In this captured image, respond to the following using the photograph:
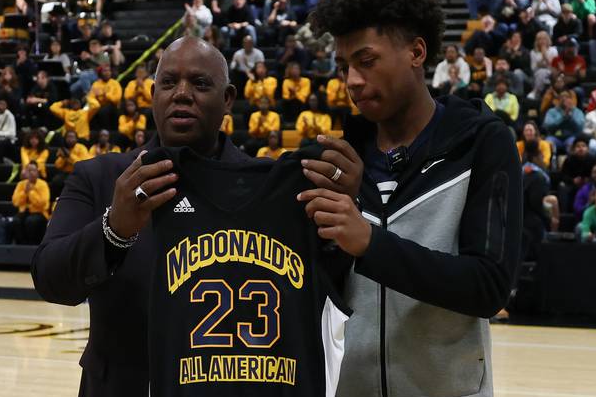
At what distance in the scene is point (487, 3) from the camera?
1742 cm

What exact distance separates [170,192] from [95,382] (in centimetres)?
53

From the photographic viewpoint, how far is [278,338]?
6.86 ft

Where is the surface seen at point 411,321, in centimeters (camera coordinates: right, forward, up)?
(23, 201, -25)

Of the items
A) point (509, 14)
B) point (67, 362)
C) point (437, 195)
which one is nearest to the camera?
point (437, 195)

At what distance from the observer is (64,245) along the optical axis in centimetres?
205

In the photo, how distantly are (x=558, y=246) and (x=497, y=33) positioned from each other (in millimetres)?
6682

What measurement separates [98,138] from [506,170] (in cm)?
1374

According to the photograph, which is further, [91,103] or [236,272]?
[91,103]

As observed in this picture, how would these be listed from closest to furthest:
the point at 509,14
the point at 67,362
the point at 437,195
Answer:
the point at 437,195 < the point at 67,362 < the point at 509,14

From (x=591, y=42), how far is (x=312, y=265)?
13993mm

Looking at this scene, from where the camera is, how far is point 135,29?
69.4 feet

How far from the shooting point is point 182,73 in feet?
7.45

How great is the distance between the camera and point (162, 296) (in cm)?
213

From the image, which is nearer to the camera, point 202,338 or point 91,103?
point 202,338

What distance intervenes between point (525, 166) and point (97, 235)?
9.79 metres

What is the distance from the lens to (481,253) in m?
1.92

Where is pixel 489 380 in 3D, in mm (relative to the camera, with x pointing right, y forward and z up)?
(404, 2060, -384)

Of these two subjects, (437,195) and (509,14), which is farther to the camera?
(509,14)

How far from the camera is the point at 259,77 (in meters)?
15.9

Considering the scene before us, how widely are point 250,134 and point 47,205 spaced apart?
314 cm

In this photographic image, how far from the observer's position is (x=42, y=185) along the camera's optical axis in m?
14.1

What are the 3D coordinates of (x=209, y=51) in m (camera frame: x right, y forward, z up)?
(-0.21, 2.33, 0.35)
